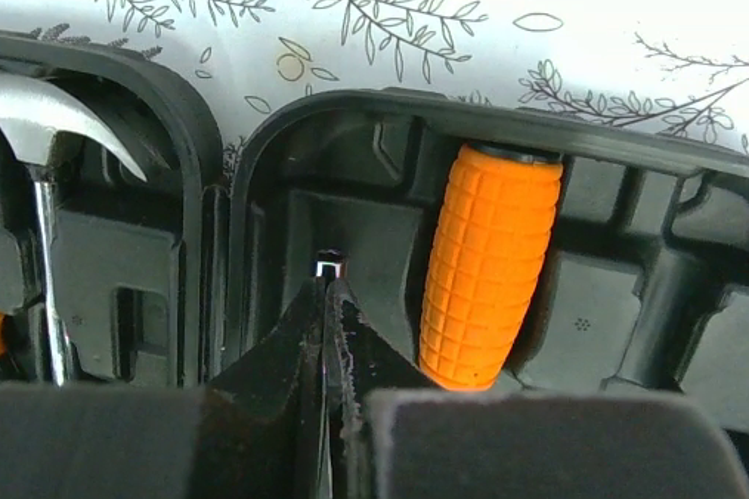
Query: Should a rope on the orange grip handle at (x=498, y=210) be pulled rightwards to centre it in the frame?
Result: No
Query: Would you need to subtract from the orange grip handle's x-coordinate to reach the centre's x?
Result: Yes
